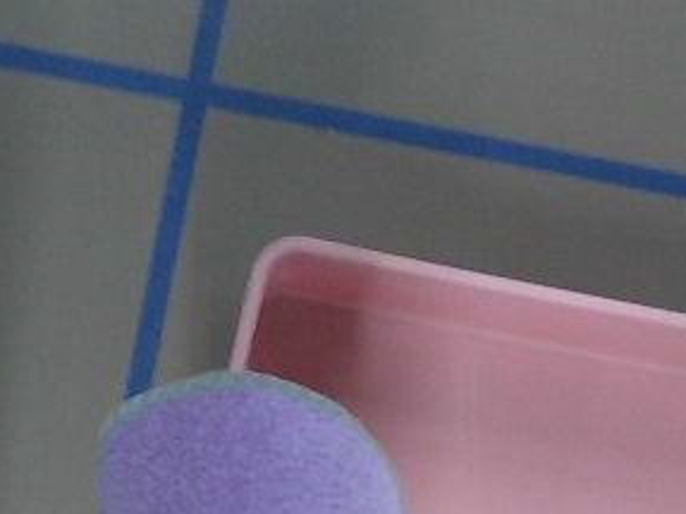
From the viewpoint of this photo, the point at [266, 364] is 43.5 centimetres away.
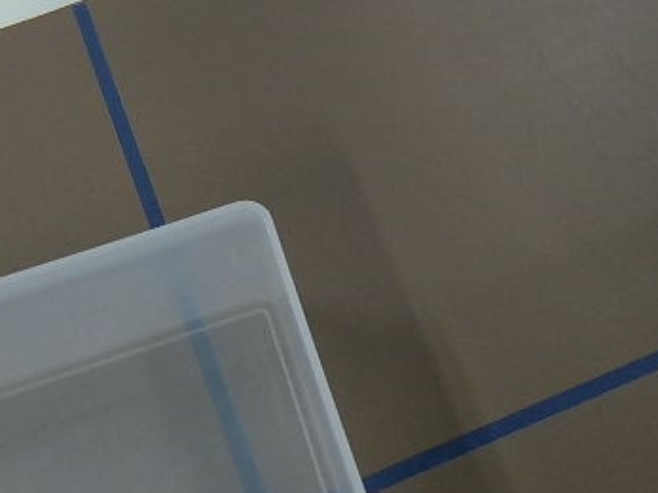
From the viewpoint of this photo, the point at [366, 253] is 53.8 centimetres away.
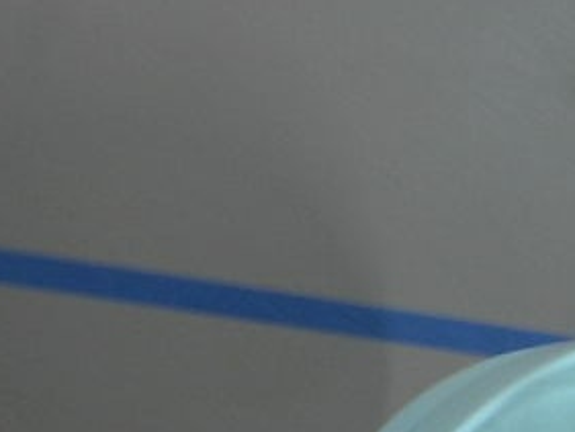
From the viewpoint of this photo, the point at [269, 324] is 32.0 centimetres away.
